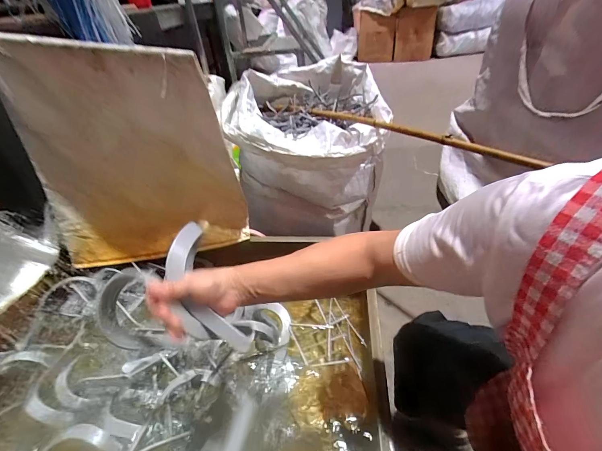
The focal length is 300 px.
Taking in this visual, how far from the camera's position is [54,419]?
22.55 inches

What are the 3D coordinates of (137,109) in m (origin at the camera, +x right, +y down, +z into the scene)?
(-0.361, -0.257, 0.660)

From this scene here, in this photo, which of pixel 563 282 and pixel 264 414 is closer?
pixel 563 282

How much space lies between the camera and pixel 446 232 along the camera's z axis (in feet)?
0.879

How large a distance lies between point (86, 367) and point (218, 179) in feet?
1.702

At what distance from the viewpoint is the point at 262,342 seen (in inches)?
26.87

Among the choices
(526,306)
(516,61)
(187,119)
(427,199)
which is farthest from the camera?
(427,199)

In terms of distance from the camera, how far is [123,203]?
837 millimetres

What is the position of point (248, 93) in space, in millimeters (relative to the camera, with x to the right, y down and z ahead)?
(-160, -407, 915)

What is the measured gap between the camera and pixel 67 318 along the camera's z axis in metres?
0.740

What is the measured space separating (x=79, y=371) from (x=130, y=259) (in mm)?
314

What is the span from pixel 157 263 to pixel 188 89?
1.692ft

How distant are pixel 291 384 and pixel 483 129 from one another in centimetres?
102.7

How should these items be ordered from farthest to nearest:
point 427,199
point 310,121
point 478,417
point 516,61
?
point 427,199 → point 516,61 → point 310,121 → point 478,417

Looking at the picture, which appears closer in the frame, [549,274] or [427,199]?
[549,274]

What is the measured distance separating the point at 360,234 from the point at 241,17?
2.158 meters

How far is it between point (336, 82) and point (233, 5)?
1345 mm

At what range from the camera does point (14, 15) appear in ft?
2.977

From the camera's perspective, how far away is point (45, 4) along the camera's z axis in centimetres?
88.8

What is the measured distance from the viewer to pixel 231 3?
1.886 metres

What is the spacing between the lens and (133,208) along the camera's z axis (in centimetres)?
84.7

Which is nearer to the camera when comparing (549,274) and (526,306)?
(549,274)

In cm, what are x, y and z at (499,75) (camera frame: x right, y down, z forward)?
(66.7, -50.6, 100.3)
